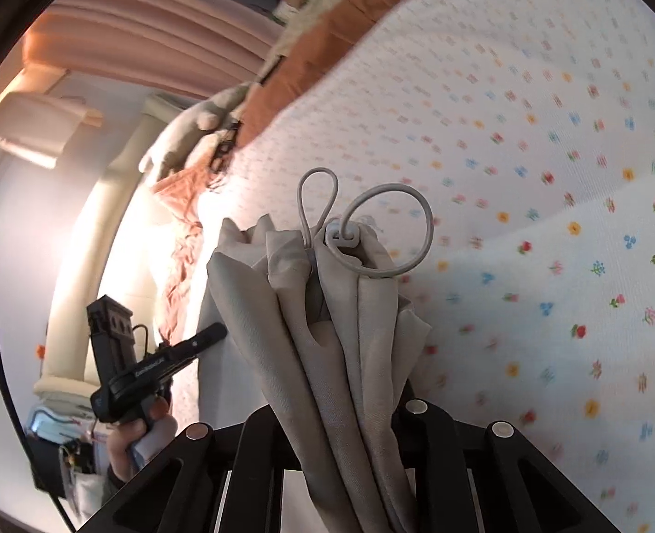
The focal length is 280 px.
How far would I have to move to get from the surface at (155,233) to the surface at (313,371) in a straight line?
About 147.8cm.
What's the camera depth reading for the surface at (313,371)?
About 7.7cm.
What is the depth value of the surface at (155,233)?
About 125.3cm.
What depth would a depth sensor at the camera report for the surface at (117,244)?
About 118.7cm.
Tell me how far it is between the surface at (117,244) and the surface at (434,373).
About 157.1cm.
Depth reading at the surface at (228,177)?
About 80.2cm.
